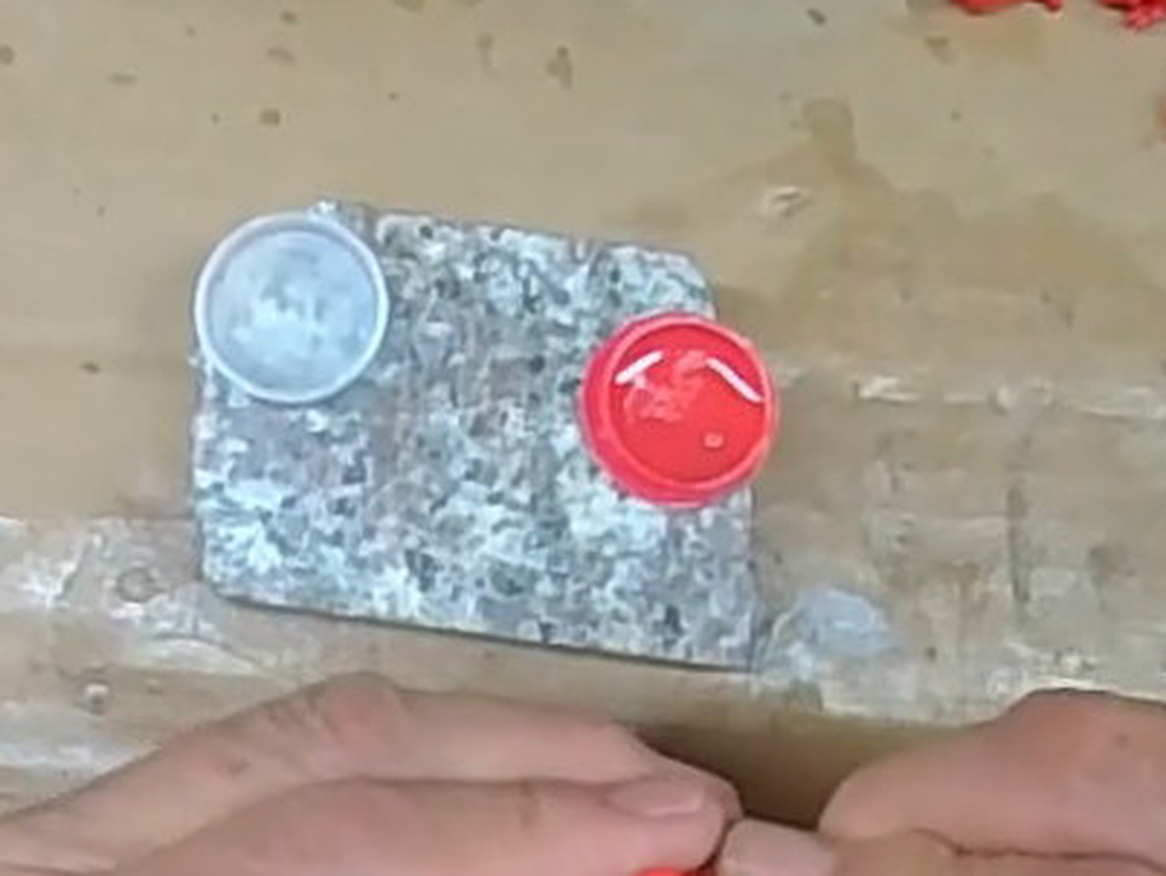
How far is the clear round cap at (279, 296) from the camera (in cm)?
24.0
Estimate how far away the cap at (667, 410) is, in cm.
24.2
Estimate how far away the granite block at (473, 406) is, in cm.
25.1
